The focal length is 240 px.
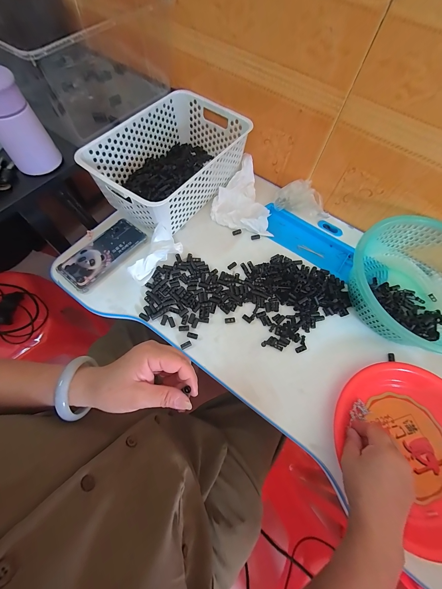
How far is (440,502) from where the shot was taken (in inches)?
13.14

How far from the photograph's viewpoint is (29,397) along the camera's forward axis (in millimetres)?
264

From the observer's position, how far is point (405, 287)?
0.471 meters

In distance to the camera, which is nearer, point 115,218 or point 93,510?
point 93,510

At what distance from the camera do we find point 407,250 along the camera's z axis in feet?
1.587

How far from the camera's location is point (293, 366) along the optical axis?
0.393 meters

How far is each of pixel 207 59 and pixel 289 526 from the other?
123.8cm

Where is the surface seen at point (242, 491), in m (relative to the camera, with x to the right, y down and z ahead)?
(0.035, 0.324, 0.386)

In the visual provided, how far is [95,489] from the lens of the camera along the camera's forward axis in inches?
8.68

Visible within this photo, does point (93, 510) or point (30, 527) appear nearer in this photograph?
point (30, 527)

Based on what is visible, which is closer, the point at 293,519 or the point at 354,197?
the point at 354,197

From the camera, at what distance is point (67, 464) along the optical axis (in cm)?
22.6

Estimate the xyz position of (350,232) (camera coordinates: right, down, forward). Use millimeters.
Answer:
(297, -141, 539)

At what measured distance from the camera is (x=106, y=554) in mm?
188

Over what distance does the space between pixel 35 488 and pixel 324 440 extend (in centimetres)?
34.6

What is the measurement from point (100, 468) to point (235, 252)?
39.2cm

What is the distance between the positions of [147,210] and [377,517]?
0.509m

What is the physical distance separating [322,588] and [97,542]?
23.7 cm

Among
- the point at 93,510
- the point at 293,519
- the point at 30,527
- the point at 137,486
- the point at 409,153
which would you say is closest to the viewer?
the point at 30,527

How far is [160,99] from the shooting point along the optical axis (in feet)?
1.691

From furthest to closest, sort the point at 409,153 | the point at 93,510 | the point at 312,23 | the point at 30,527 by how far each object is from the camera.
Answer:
the point at 409,153 → the point at 312,23 → the point at 93,510 → the point at 30,527

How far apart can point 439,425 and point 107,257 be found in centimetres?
63.4

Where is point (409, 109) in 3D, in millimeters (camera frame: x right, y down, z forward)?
(283, -279, 354)
